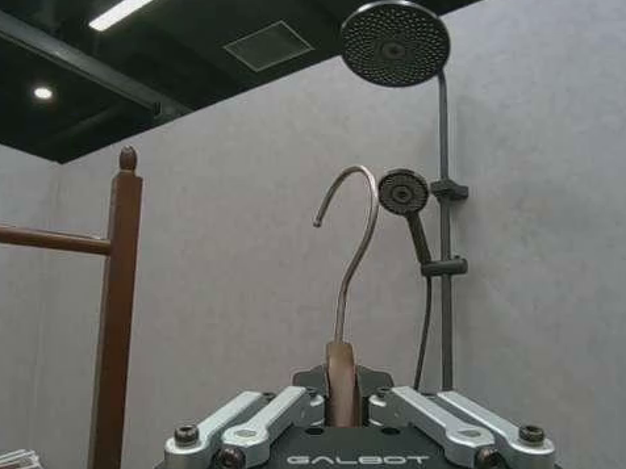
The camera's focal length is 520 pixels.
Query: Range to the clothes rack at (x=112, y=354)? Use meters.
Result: 0.69 meters
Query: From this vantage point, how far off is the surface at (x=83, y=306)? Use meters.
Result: 2.22 meters
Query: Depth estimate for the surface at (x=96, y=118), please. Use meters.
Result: 5.19 meters
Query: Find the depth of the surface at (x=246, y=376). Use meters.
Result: 1.58 meters
